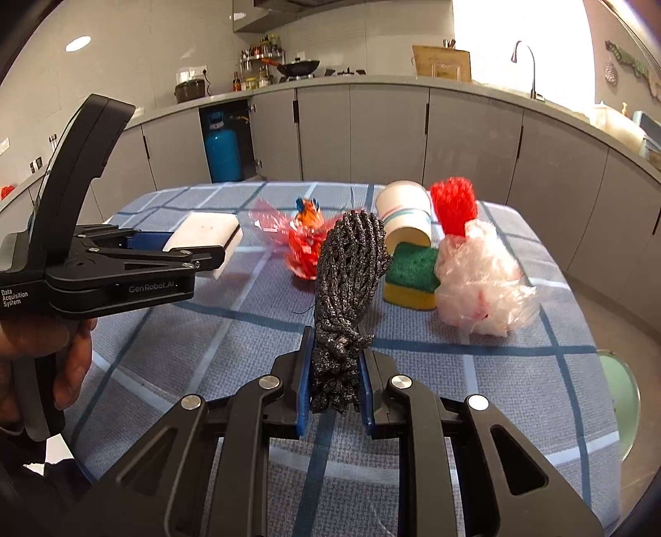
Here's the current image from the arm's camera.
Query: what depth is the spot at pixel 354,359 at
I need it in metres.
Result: 0.102m.
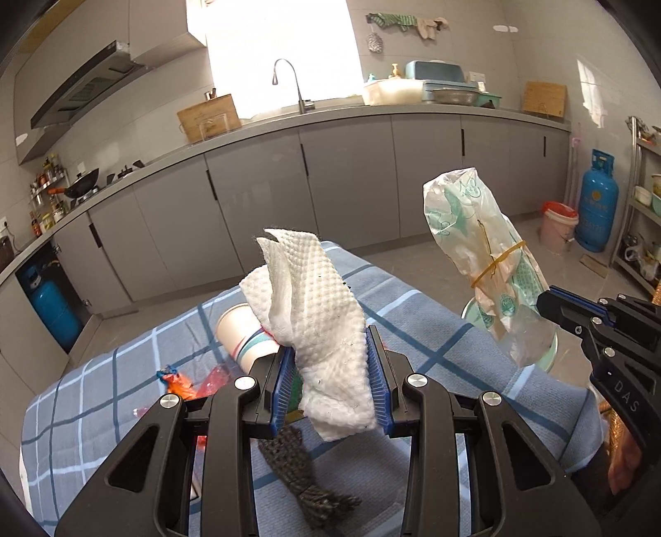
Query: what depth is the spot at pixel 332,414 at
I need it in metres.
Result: 0.099m.
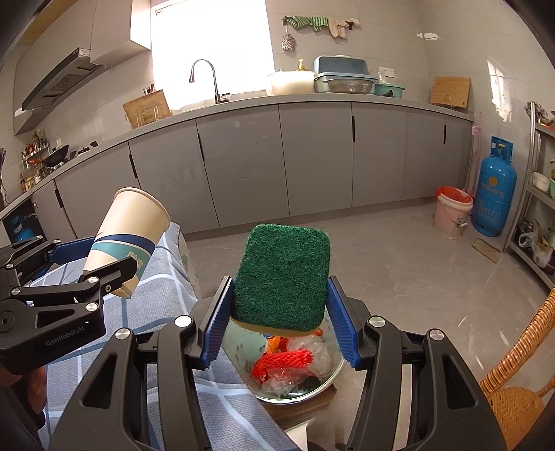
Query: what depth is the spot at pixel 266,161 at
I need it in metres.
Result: 1.103m.
